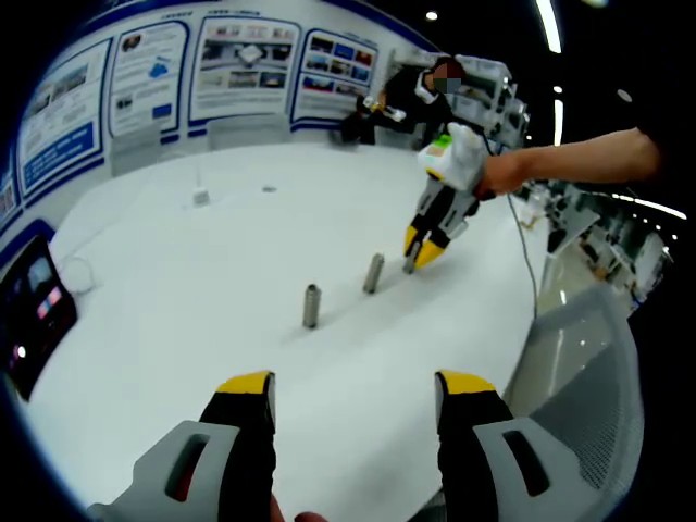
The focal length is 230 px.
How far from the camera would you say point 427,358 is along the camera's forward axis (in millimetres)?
237

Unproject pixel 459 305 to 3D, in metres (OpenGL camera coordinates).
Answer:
(0.162, -0.058, -0.316)

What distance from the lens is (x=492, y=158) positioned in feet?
0.842

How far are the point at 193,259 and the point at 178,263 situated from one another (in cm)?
2.4

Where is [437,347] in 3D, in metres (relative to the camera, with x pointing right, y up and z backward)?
(0.104, -0.097, -0.252)

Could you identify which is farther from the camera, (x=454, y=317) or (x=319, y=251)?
(x=319, y=251)

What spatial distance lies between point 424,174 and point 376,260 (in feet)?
2.839

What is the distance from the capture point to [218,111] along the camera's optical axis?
1.418 meters

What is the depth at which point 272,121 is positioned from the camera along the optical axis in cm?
91.5

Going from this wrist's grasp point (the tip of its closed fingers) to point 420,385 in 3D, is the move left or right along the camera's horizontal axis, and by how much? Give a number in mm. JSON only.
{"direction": "right", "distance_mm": 68}

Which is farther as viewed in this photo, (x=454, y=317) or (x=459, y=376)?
(x=454, y=317)

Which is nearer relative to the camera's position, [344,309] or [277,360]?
[277,360]

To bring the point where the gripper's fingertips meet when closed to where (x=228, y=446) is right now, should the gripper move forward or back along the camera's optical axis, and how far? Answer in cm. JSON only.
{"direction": "back", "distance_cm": 7.1}

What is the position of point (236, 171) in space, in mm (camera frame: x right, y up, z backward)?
(-348, 288, -598)

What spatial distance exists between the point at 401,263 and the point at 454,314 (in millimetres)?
120

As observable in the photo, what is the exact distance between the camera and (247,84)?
1.410m

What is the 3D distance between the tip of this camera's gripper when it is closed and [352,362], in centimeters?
11.2

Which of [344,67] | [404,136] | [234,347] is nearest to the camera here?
[234,347]

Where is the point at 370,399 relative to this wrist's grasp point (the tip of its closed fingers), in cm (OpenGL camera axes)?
(1.4, -6.7, -7.6)

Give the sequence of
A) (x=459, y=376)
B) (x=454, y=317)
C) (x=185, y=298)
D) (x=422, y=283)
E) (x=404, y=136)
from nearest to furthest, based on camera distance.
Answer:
(x=459, y=376), (x=185, y=298), (x=454, y=317), (x=422, y=283), (x=404, y=136)

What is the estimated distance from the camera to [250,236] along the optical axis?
0.353 m

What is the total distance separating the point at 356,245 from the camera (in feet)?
1.276

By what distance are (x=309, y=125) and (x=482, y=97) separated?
271.6 centimetres

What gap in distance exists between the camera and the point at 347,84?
1994 millimetres

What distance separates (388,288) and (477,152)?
21.3 centimetres

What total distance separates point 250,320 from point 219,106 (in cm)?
211.7

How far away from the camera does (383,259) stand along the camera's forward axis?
272 mm
